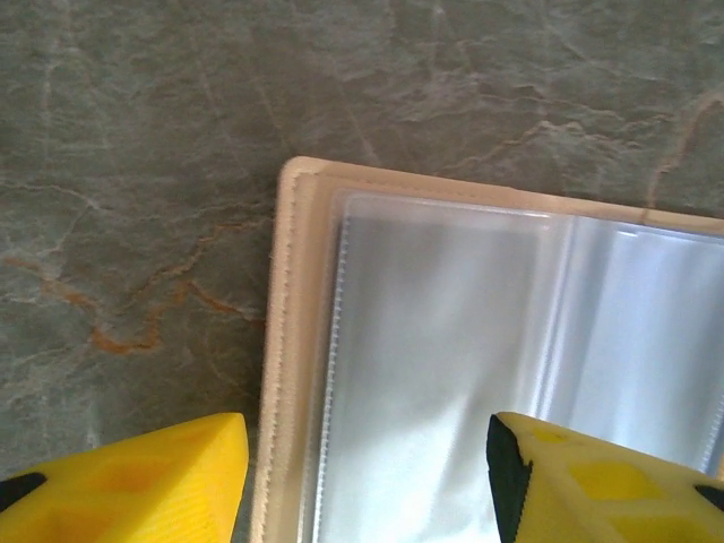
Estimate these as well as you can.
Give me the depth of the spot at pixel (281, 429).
106 millimeters
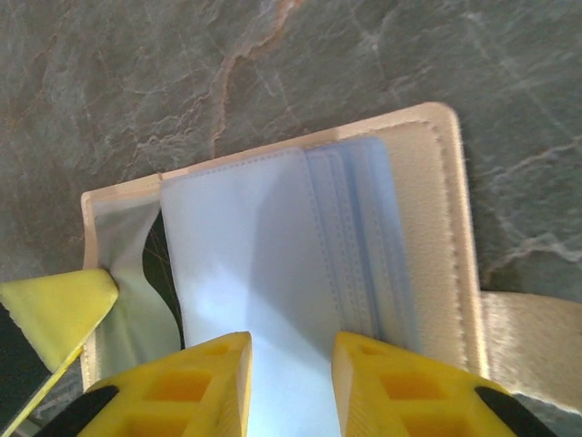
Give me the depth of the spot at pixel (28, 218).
205 millimeters
